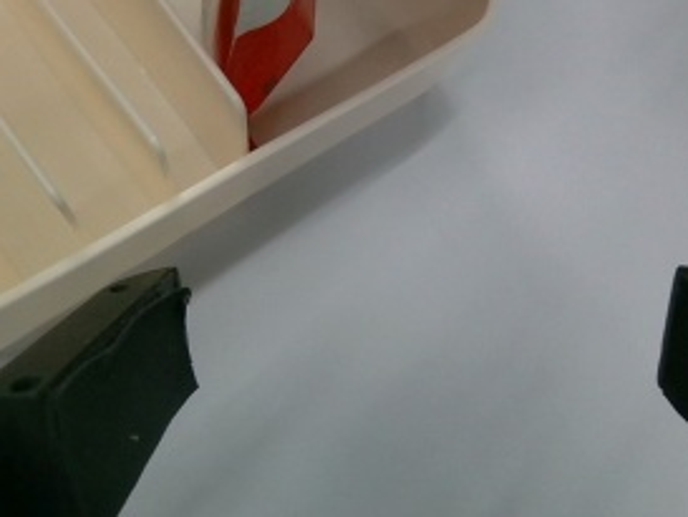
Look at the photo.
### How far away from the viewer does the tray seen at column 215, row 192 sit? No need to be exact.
I'd say 6 in.

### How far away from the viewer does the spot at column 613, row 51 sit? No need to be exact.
I'd say 11 in.

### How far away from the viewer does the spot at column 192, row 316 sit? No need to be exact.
I'd say 7 in.

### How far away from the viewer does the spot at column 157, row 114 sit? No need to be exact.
I'd say 8 in.

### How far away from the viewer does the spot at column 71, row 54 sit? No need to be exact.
I'd say 8 in.

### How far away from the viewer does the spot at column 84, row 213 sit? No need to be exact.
I'd say 7 in.

